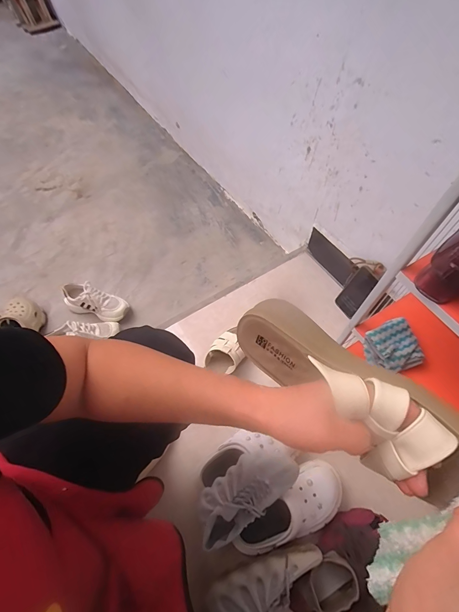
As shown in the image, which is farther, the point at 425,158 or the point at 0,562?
the point at 425,158

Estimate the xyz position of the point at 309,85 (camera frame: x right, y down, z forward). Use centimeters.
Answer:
(19.7, -54.6, 72.9)

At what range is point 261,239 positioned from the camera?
1.256 metres

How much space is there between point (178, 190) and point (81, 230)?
47.5 cm

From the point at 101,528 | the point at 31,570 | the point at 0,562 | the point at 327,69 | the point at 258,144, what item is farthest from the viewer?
the point at 258,144

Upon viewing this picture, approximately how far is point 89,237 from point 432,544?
1382mm

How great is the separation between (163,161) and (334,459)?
1571 millimetres

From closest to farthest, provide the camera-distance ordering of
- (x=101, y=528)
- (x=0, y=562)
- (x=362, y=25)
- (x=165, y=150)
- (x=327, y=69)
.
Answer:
1. (x=0, y=562)
2. (x=101, y=528)
3. (x=362, y=25)
4. (x=327, y=69)
5. (x=165, y=150)

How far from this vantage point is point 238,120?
116.8 cm

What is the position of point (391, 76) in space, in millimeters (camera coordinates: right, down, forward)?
(306, -433, 557)

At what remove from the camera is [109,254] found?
1.213m

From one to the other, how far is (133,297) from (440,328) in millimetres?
963

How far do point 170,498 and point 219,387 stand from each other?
1.893ft

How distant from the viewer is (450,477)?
228mm

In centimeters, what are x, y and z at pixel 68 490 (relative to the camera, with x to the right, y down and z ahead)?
(-19.3, 22.1, 35.3)

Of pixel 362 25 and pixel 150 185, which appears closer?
pixel 362 25

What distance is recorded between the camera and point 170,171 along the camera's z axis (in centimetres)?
142.2

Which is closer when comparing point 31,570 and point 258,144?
point 31,570

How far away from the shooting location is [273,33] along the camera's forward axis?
0.986 meters

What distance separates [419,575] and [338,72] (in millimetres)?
824

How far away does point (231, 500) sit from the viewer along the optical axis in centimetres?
56.3

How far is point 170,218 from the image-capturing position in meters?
1.351

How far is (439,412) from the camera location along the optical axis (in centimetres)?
22.8
